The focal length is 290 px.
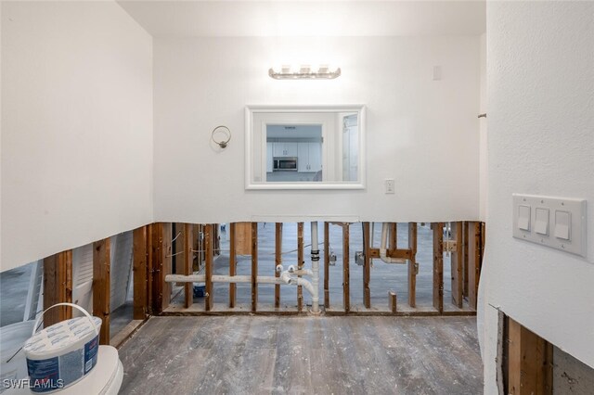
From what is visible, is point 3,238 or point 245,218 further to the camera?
point 245,218

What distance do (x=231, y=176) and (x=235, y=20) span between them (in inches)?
43.7

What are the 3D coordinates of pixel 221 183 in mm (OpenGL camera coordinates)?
(-602, 114, -2277)

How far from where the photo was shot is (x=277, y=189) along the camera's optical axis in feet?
7.46

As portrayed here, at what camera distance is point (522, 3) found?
0.63m

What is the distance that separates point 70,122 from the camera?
145 cm

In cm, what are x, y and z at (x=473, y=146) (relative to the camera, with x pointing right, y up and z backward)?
(139, 40, -225)

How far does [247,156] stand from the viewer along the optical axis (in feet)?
7.35

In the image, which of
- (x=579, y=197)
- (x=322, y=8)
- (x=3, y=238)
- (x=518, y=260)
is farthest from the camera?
(x=322, y=8)

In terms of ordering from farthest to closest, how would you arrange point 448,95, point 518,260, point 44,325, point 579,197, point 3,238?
point 448,95, point 44,325, point 3,238, point 518,260, point 579,197

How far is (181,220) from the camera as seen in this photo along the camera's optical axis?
2.30 metres

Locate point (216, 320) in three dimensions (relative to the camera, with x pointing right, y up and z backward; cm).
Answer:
(-62, -95, -222)

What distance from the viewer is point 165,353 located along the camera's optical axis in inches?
71.0

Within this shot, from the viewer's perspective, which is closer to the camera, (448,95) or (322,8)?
(322,8)

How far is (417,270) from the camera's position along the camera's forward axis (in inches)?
93.5

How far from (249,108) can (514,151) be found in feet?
6.22

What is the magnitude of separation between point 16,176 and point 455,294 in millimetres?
2898

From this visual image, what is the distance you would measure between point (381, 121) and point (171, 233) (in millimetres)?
1973

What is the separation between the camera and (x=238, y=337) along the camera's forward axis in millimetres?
1983

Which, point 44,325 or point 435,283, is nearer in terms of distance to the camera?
point 44,325

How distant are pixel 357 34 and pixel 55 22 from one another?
185cm

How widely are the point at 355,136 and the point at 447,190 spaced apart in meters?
0.85

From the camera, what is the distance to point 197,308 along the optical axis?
236 centimetres
